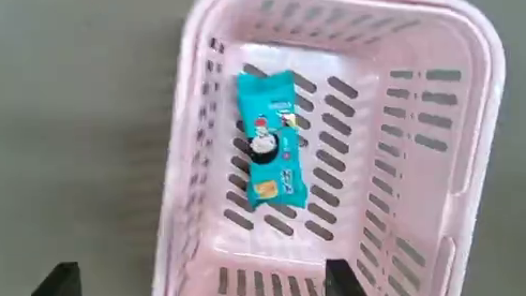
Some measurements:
> Tapping the pink basket located at (397, 68) on its left edge sends it which way, away from the centre or toward the centre of the image?
away from the centre
> If the robot turns its camera a little to the right, does the pink basket located at (397, 68) move toward the middle of the view?
yes
